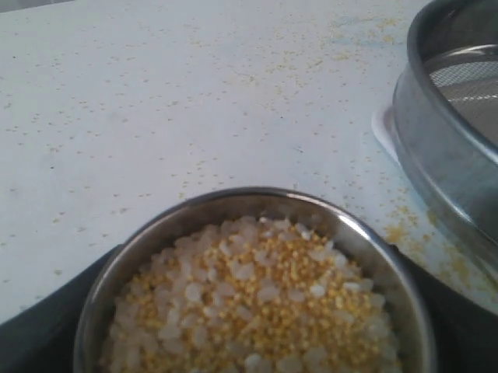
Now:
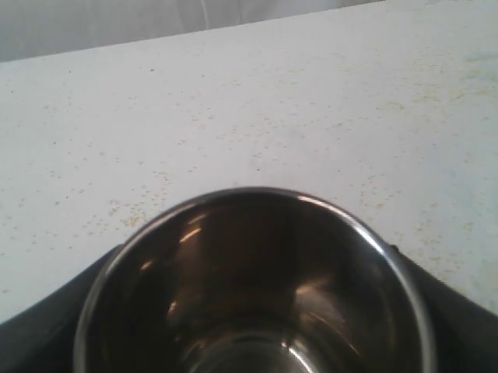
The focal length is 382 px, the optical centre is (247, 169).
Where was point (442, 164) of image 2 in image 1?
[289, 139]
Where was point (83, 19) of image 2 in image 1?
out of view
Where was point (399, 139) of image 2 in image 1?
[243, 114]
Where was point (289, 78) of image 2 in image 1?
[126, 53]
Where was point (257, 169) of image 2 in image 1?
[50, 167]
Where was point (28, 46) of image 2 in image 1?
out of view
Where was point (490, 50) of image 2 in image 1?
[356, 14]
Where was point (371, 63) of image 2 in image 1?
[226, 33]
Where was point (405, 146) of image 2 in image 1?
[249, 122]
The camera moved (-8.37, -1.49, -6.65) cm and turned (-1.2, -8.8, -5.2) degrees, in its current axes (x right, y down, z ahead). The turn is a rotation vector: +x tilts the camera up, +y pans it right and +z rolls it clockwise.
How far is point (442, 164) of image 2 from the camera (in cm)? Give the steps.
Match in image 1: (289, 139)
Lens distortion: small
Corrected for the turn = (289, 139) rotated by (1.2, 8.8, 5.2) degrees = (353, 137)
Parallax in x = 353 - 442 = -89 px
Pixels from centre = 353 - 247 = 106 px
Depth = (focal length * move right - pixels from centre * move ahead) / parallax = (382 * (-8.37) - 106 * (-6.65)) / (-89) = (-3197.34 - (-704.9)) / (-89) = -2492.44 / (-89) = 28.0 cm
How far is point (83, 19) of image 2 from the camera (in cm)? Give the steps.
Match in image 1: out of view, so can't triangulate
Depth by eye: about 52.9 cm
